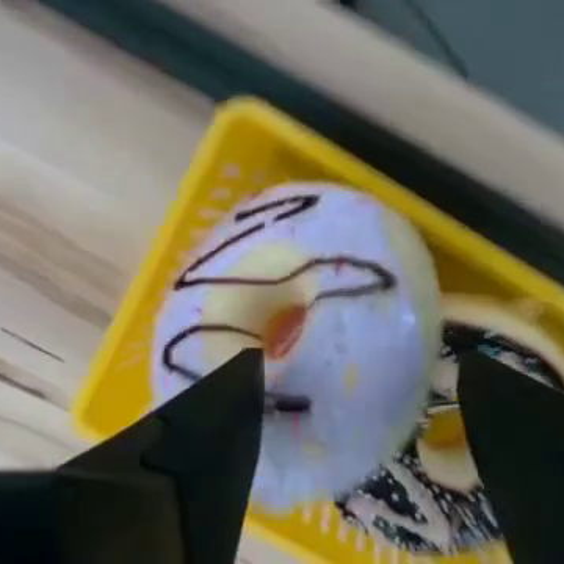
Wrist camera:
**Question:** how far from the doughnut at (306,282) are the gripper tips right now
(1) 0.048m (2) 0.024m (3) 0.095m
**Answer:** 2

